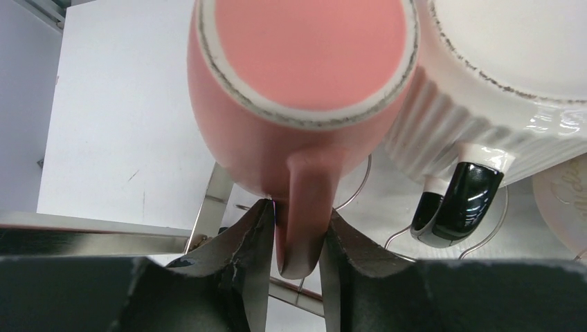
**Suppose a check flags an error unless the white mug at (495, 68) sits right of the gripper from the camera's view. Would the check pass?**
yes

**Is pulling the white mug at (495, 68) to the right in the photo a way to move it away from the pink mug at (302, 63)?**
yes

